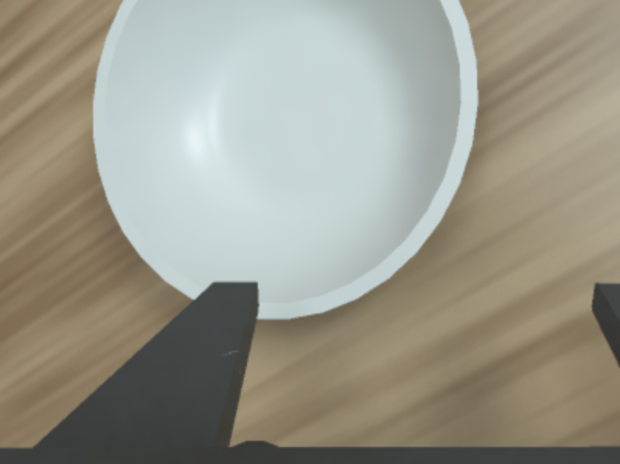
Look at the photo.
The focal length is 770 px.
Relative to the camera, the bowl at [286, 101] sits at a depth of 16.9 centimeters.
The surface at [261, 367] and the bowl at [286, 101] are 6.0 centimeters apart.
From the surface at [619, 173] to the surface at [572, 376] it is 4.1 centimeters.
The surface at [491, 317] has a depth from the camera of 15.4 centimeters.
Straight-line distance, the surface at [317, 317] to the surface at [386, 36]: 6.3 centimeters.
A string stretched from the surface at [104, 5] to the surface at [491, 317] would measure 12.3 centimeters.
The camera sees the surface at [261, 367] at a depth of 17.7 centimeters.
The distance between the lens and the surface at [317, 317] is 17.1 centimeters.
